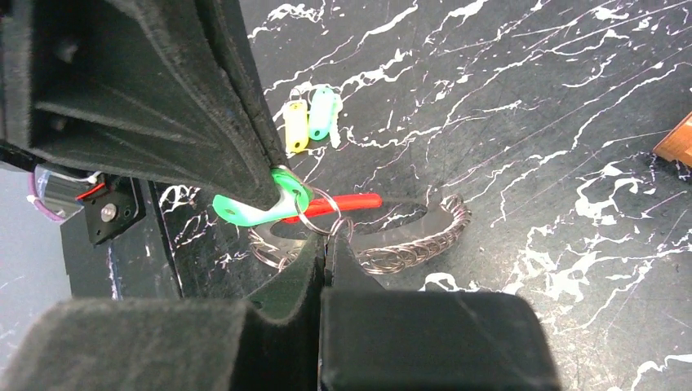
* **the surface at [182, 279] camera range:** 12.7 in.
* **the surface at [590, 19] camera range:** 10.4 in.
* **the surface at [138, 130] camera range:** 4.1 in.
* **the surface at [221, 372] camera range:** 1.2 in.
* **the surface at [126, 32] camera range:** 3.4 in.
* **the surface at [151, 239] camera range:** 13.8 in.
